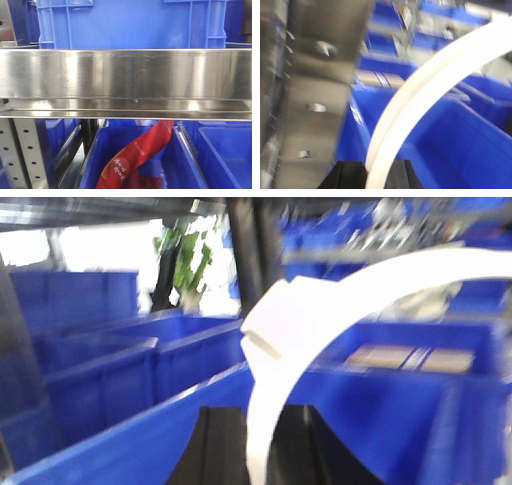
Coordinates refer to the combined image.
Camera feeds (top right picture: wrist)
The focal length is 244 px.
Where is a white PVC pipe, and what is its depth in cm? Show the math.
Position in the image: (424, 93)
Edges: (368, 173), (509, 17)
Size in pixels = √((509 - 368)² + (173 - 17)²) = 210 px
Physical size ≈ 7.9 cm
Depth = focal length · physical size / size in pixels = 244 · 7.9 / 210 = 9.2 cm
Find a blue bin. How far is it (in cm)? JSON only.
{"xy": [474, 163], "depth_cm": 57.1}
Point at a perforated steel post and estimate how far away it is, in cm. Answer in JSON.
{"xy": [290, 113], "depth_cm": 20.6}
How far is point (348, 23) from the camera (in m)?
0.178
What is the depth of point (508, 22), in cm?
9.2
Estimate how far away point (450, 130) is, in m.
0.663
